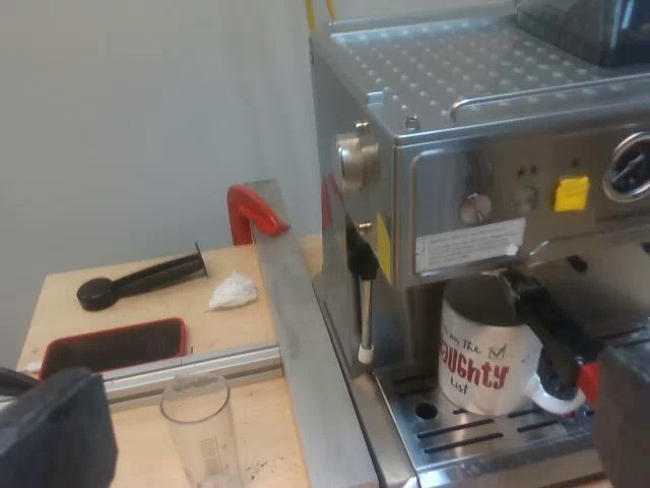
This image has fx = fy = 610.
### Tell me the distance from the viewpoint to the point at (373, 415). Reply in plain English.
51.1 centimeters.

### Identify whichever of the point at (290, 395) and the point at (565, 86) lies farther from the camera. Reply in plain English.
My answer is the point at (290, 395).

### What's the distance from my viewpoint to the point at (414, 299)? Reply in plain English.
Roughly 51.5 centimeters from the viewpoint.

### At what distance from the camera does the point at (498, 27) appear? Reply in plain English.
The camera is 48.7 centimeters from the point at (498, 27).

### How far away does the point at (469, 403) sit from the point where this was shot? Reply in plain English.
50.0 centimeters, roughly.

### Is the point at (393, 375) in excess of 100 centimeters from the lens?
No

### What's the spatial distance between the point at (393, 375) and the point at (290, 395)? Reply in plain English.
About 9.2 centimeters, straight-line.

